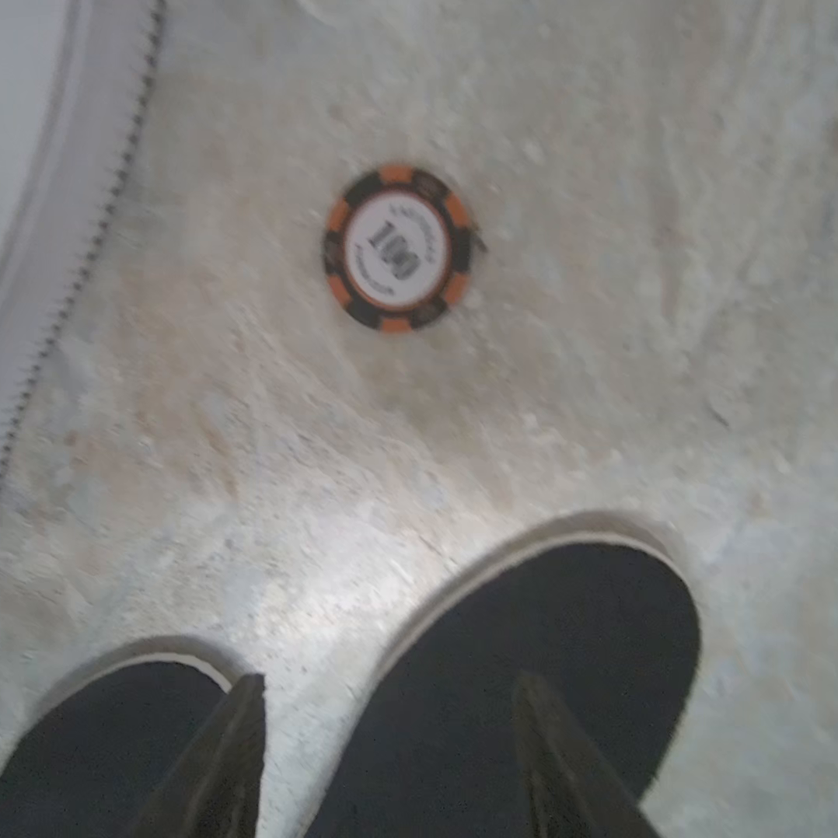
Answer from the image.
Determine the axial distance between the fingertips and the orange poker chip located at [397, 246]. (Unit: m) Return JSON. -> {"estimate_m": 0.081}
